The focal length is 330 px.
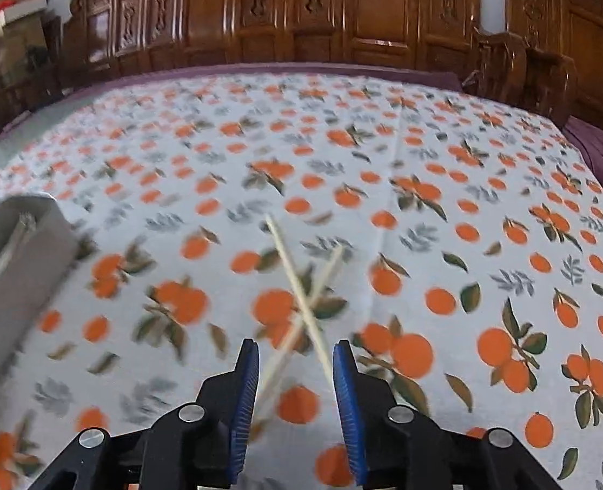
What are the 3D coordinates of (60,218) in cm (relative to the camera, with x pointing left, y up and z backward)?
(19.2, 2.5, -21.6)

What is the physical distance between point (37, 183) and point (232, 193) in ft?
1.08

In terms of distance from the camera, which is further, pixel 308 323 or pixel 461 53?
pixel 461 53

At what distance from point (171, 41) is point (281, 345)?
154.5cm

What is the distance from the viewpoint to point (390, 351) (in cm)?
17.3

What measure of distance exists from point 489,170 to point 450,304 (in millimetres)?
202

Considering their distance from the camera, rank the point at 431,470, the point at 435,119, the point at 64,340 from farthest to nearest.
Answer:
the point at 435,119, the point at 64,340, the point at 431,470

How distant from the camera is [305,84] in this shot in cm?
53.5

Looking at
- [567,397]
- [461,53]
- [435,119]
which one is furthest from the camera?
[461,53]

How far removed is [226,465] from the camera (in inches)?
2.37

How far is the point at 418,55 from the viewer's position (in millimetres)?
992

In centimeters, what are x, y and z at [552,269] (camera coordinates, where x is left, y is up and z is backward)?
(-20.0, -1.5, -20.9)

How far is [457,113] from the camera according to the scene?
43.8 centimetres

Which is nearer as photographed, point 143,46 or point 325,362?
point 325,362

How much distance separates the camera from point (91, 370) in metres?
0.17

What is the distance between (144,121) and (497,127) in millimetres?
539

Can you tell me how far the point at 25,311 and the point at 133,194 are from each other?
0.16 meters

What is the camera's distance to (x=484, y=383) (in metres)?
0.15

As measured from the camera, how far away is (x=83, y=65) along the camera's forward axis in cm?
140.2

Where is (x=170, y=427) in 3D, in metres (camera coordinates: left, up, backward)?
(0.032, -0.044, -0.067)

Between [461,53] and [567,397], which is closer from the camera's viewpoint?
[567,397]

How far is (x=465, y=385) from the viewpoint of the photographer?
0.503ft

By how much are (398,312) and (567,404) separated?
0.13 meters
